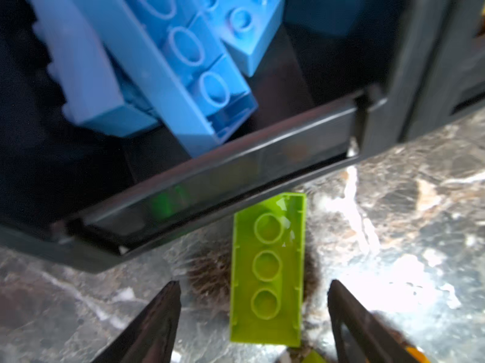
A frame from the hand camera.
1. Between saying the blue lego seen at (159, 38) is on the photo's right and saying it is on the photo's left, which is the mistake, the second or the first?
the first
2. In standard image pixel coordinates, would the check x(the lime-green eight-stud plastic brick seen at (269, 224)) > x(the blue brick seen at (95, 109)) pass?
yes
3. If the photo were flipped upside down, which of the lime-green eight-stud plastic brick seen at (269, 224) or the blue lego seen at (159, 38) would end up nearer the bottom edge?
the blue lego
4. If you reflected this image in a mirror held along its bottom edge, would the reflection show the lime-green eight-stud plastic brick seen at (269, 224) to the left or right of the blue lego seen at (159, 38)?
right
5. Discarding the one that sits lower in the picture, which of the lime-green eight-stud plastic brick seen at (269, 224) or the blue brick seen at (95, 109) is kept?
the blue brick
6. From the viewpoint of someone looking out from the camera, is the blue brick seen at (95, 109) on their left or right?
left
